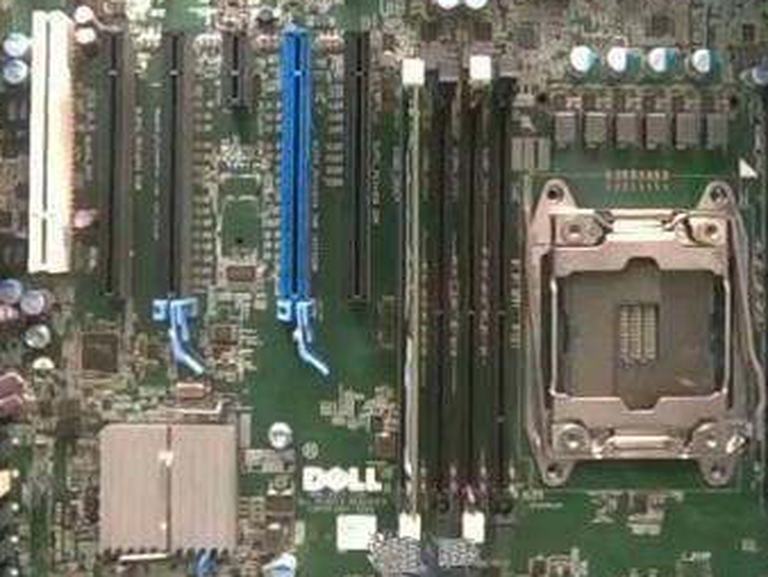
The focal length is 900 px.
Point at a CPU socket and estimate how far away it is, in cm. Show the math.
Pixel: (635, 300)
Edges: (639, 210), (639, 460)
Span in the image = 460 − 210 = 250 px
Real span ≈ 8.5 cm
Distance = focal length × real span / span in the image = 900 × 8.5 / 250 = 30.6 cm
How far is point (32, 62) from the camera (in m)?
0.298
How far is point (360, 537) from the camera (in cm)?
30.6
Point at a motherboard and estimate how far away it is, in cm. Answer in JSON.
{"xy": [396, 228], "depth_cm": 30.8}
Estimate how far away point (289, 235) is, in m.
0.300
